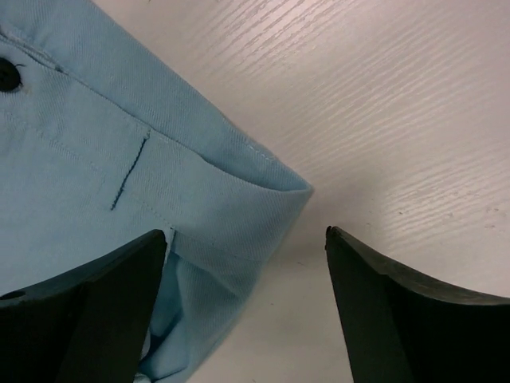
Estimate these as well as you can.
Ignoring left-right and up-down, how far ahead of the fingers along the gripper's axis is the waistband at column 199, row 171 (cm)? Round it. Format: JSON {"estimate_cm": 4}
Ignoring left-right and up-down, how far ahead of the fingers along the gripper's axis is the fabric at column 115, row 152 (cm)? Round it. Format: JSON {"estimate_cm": 5}
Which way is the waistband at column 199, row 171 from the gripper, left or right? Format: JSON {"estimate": "left"}
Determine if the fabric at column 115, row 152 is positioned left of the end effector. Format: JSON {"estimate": true}
